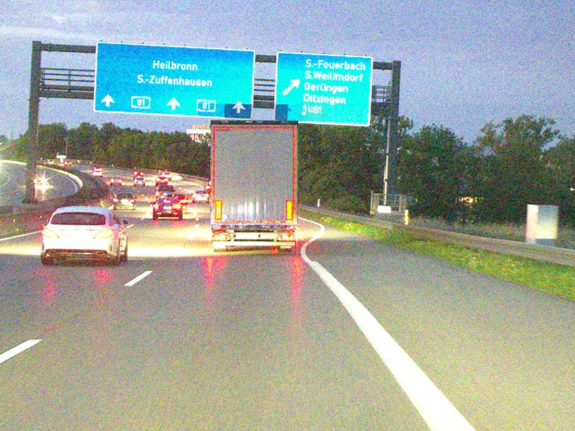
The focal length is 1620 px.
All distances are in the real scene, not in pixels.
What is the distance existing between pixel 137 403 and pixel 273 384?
5.62ft

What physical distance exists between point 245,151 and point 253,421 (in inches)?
1367

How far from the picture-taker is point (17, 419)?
11.6m

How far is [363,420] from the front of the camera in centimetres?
1154

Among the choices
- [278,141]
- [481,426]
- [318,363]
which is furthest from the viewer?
[278,141]

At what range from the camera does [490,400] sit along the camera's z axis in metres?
12.7

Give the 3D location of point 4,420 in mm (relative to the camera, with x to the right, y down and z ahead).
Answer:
(-2007, 1445, 11540)

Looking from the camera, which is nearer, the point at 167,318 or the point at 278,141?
the point at 167,318

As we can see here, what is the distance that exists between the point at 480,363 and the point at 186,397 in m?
3.85

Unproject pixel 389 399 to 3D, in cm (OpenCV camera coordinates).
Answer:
(80, 144, 1277)

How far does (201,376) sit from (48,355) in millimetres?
2650

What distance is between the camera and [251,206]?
46141mm

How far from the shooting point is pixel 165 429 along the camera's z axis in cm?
1110

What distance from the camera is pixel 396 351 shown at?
666 inches

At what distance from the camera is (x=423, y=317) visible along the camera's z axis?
22.0m

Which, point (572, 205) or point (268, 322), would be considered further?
point (572, 205)

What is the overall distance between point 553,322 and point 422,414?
956 cm

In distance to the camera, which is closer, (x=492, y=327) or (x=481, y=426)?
(x=481, y=426)

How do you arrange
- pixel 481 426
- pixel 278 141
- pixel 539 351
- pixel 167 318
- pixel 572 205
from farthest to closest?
pixel 278 141 → pixel 572 205 → pixel 167 318 → pixel 539 351 → pixel 481 426

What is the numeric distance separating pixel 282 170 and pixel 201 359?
3019 cm

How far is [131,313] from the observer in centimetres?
2277

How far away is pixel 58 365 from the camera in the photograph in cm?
1544

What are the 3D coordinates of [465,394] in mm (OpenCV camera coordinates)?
(1454, 1453, 13203)
